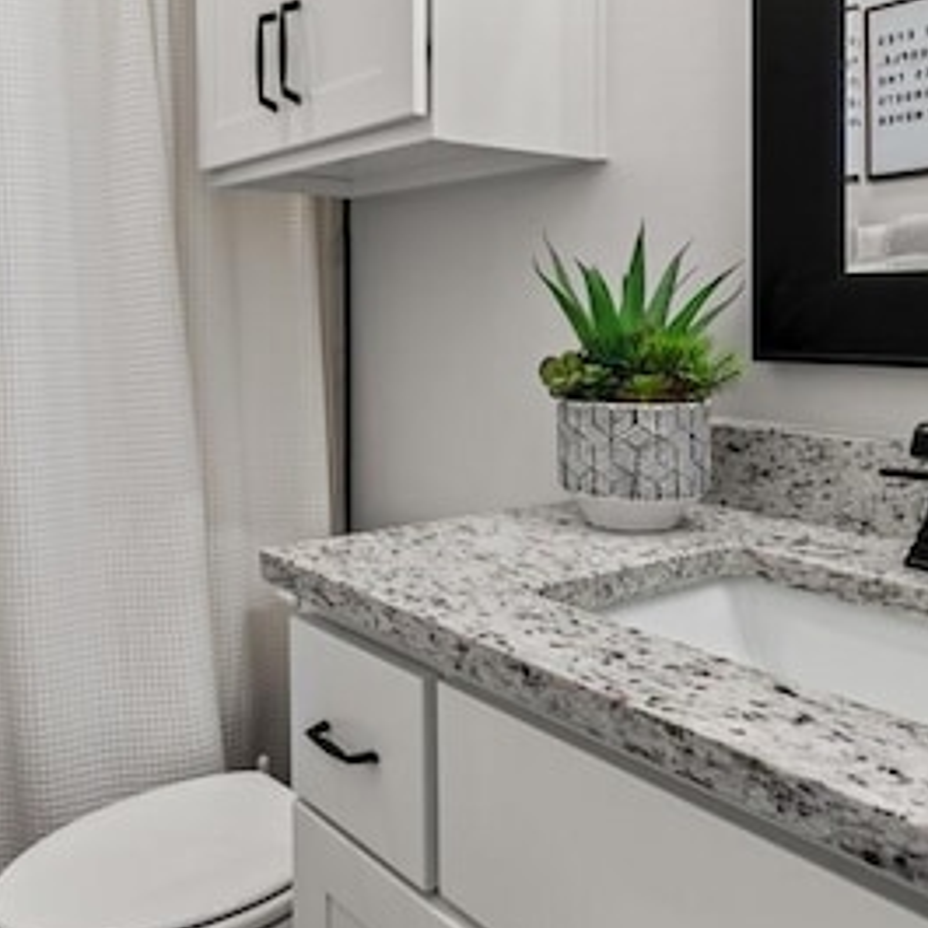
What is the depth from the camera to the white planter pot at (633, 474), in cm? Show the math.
Edge pixels: (556, 460), (711, 460)
True size parallel to the image plane: about 16.2 cm
Apparent size = 711 - 556 = 155 px
Focal length: about 1040 px
Distance = focal length * true size / apparent size = 1040 * 16.2 / 155 = 108.7 cm
